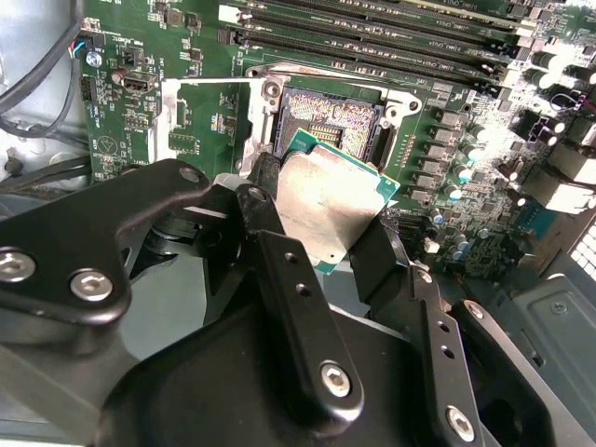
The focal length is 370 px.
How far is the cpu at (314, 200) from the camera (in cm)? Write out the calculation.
Real size ≈ 3.9 cm
Edges: (278, 178), (364, 230)
Size in the image = √((364 − 278)² + (230 − 178)²) = 100 px
Distance = focal length × real size / size in the image = 370 × 3.9 / 100 = 14.4 cm
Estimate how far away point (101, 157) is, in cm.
23.3
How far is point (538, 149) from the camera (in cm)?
23.0
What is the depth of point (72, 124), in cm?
23.7
